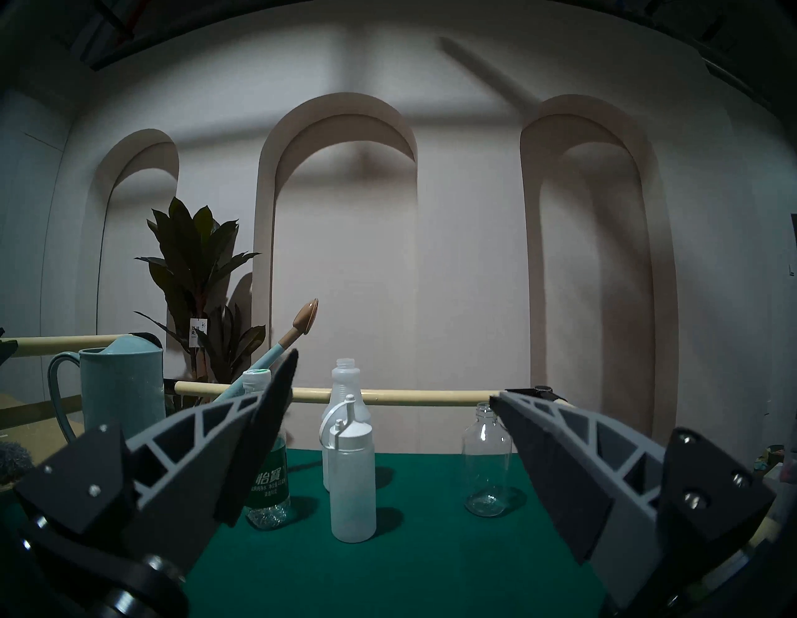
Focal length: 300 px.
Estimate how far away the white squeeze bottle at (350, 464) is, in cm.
33.0
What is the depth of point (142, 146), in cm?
167.3
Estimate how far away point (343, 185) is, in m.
1.624
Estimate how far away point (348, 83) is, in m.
1.454
